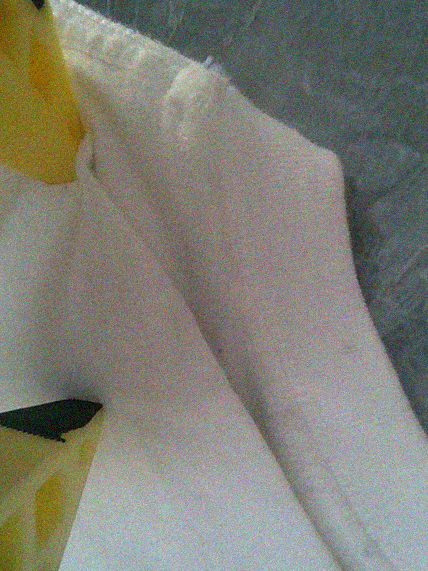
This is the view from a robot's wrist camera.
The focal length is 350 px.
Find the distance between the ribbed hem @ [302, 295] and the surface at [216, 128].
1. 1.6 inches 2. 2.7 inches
1. 1.6 inches
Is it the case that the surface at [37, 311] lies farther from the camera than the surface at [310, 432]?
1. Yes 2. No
1. Yes
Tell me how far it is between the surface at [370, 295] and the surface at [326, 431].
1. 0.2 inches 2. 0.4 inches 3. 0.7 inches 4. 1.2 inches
4. 1.2 inches
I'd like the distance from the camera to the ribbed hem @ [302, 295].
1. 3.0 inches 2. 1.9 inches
1. 3.0 inches
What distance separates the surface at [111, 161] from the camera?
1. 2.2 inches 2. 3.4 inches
2. 3.4 inches
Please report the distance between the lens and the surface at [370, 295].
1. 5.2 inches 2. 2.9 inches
2. 2.9 inches
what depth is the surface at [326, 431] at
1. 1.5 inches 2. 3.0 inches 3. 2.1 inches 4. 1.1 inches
2. 3.0 inches
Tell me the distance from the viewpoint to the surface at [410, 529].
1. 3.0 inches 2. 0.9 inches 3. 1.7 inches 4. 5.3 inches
1. 3.0 inches
